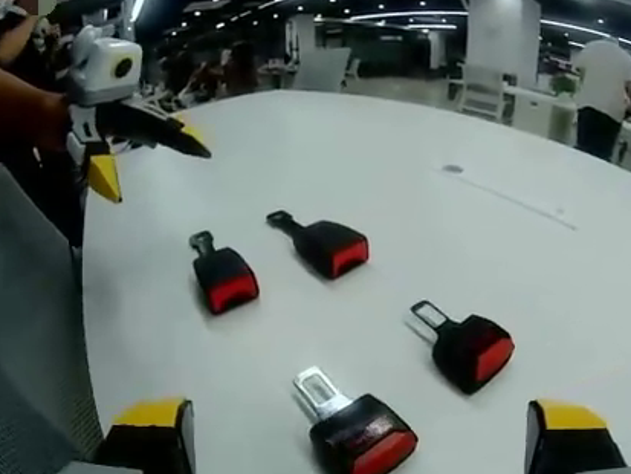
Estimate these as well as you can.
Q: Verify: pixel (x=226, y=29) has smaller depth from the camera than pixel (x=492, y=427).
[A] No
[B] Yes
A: A
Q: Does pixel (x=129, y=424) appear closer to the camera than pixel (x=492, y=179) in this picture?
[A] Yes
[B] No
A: A
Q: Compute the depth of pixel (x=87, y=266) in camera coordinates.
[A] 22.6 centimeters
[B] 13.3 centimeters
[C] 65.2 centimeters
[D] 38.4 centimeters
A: D
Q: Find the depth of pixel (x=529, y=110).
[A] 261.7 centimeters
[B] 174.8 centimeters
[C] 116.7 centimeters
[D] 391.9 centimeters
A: A
